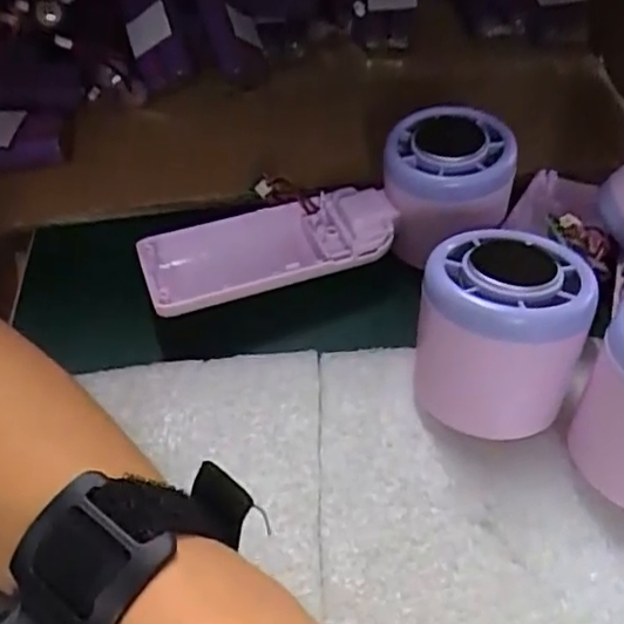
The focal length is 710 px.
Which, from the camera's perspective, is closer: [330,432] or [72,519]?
[72,519]

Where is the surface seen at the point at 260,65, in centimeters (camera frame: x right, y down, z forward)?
(-3.0, -14.6, 42.1)

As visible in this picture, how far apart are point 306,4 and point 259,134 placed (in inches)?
3.46

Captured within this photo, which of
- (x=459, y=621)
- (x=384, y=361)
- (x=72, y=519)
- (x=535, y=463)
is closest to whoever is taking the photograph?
(x=72, y=519)

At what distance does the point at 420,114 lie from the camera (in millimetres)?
318

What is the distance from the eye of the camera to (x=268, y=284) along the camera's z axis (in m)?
0.30

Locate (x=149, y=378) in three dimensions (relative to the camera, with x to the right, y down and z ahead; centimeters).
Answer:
(-6.5, 2.7, 28.3)

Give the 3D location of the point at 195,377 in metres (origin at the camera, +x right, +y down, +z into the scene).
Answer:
(-0.046, 0.026, 0.280)

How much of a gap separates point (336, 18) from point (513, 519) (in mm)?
357

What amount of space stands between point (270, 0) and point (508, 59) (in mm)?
159

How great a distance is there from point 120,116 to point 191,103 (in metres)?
0.04

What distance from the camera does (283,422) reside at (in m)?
0.27

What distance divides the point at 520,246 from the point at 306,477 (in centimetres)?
11.0

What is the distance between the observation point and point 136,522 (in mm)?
177

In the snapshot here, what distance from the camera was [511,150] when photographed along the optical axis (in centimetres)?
30.5

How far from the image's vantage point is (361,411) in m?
0.27

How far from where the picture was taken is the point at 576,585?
0.22 metres

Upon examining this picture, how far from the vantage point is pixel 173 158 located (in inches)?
18.03

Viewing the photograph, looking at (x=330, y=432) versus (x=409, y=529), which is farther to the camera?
(x=330, y=432)

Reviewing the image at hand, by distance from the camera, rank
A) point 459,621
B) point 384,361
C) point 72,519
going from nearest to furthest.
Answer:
point 72,519
point 459,621
point 384,361

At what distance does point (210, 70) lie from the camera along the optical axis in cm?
41.1

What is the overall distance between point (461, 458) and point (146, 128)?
0.28 metres
